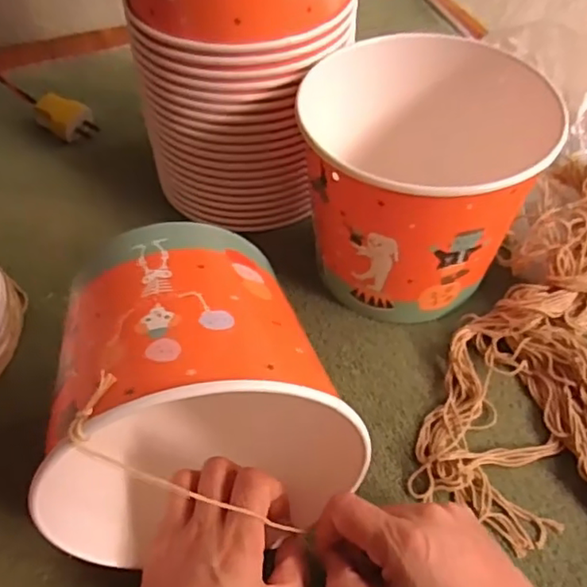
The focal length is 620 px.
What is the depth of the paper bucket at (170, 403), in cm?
34.4
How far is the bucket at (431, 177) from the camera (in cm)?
44.6
